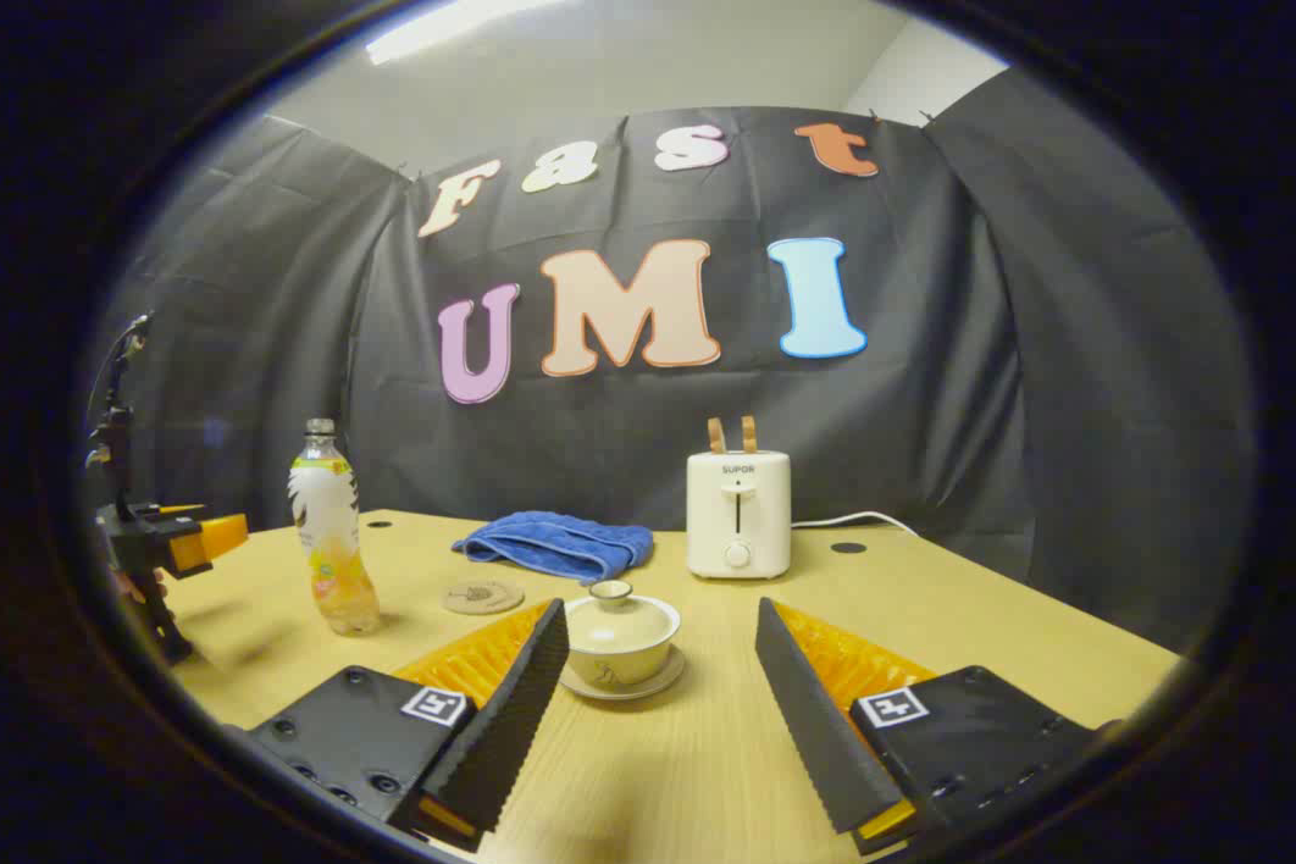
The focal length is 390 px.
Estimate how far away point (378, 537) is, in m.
0.603
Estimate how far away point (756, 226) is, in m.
0.753
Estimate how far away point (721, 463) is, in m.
0.481
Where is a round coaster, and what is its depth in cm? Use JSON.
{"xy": [480, 596], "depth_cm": 38.6}
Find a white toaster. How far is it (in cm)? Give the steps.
Position in the image: (740, 480)
Edges: (687, 514), (791, 514)
Apparent size = 791 - 687 = 104 px
Physical size ≈ 13.2 cm
Distance = focal length · physical size / apparent size = 390 · 13.2 / 104 = 49.5 cm
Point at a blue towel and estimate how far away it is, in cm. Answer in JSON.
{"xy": [582, 550], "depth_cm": 50.6}
